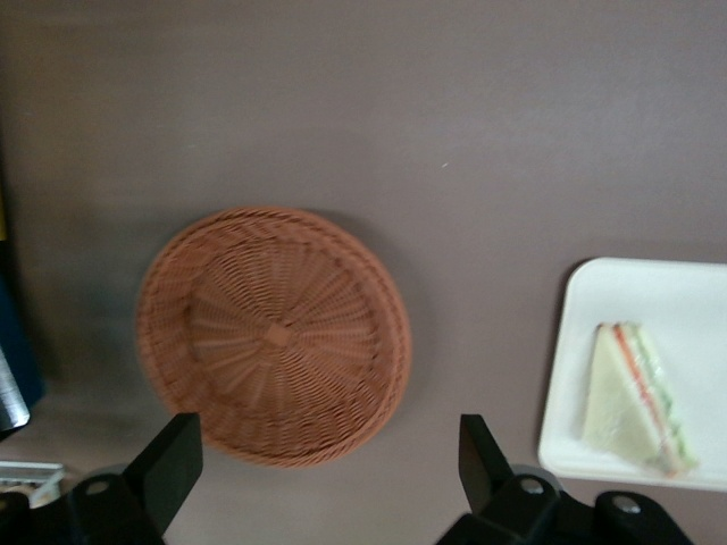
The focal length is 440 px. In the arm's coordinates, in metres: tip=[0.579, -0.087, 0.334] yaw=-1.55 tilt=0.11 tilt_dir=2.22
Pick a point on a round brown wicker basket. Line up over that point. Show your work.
Round brown wicker basket: pixel (273, 336)
Going straight down, the gripper lands at: (377, 268)
Error right in the picture ≈ -0.122 m
Error up in the picture ≈ -0.090 m
Picture right, in the arm's axes = (cos(yaw), sin(yaw)) = (cos(-1.55), sin(-1.55)) = (0.021, -1.000)
Picture up, in the arm's axes = (-sin(yaw), cos(yaw)) = (1.000, 0.021)
Move = error right × picture right + error up × picture up = -0.122 × (0.021, -1.000) + (-0.090) × (1.000, 0.021) = (-0.093, 0.120) m
Goal = tip + move = (0.579, -0.087) + (-0.093, 0.120) = (0.486, 0.033) m
Length of the move = √((-0.093)² + 0.120²) = 0.152 m
Lined up before the move (within 0.02 m)? 0.152 ≥ 0.02, so no
